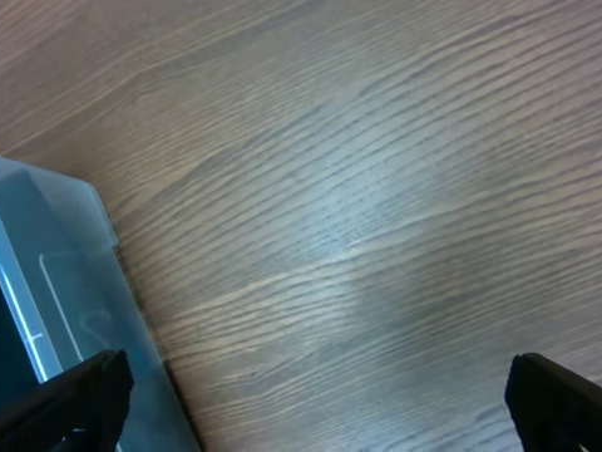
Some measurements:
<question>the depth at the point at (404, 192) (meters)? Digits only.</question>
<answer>0.334</answer>
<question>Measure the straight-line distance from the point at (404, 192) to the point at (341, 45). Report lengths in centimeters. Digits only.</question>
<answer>13.7</answer>
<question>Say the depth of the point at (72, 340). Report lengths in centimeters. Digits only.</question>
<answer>26.8</answer>
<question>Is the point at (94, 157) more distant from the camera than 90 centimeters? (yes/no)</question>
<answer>no</answer>
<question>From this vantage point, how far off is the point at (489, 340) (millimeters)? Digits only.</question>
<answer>319</answer>
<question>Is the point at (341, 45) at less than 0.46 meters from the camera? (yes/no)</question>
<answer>yes</answer>
